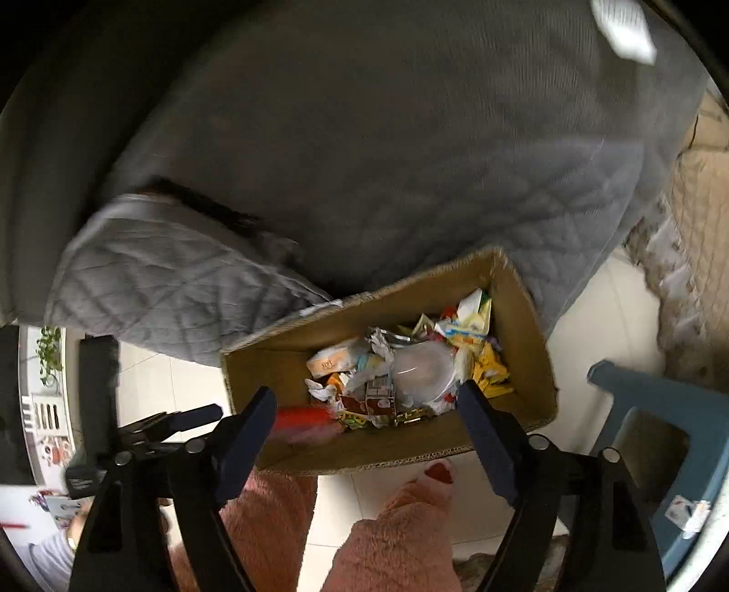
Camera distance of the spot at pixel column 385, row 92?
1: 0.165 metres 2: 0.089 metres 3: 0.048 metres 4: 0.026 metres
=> 2
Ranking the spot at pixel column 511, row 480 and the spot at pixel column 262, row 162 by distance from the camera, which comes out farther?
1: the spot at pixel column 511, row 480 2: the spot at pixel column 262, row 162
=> 2
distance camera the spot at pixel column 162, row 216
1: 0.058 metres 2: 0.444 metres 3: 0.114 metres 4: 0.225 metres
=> 3
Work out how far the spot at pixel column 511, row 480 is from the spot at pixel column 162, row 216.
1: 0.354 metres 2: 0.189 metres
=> 2
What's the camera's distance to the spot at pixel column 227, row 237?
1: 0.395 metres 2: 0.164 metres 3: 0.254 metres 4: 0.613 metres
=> 2
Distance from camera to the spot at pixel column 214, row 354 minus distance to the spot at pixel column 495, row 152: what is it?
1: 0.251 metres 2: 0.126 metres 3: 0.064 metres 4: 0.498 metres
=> 1
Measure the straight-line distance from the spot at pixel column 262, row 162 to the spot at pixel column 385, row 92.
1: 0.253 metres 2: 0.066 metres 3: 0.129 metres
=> 2
